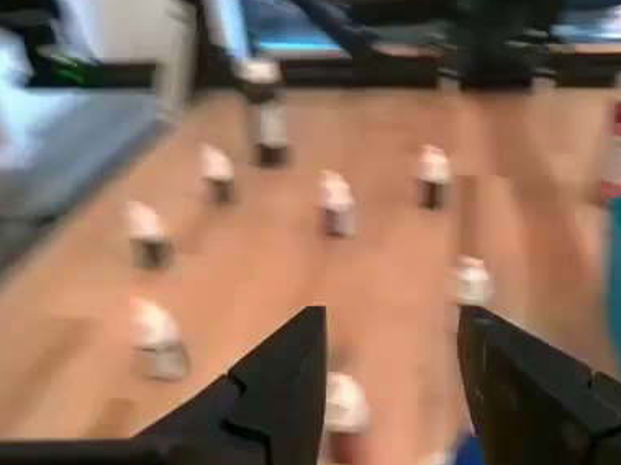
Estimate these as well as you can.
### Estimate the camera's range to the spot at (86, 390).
29.7 centimetres

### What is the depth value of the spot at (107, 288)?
37.0 centimetres

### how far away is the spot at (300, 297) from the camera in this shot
34.3 centimetres

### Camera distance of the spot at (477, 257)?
35.7 centimetres

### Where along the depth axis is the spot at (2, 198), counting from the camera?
48.9 centimetres

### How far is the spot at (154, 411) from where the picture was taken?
27.9 centimetres

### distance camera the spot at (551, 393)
6.6 centimetres

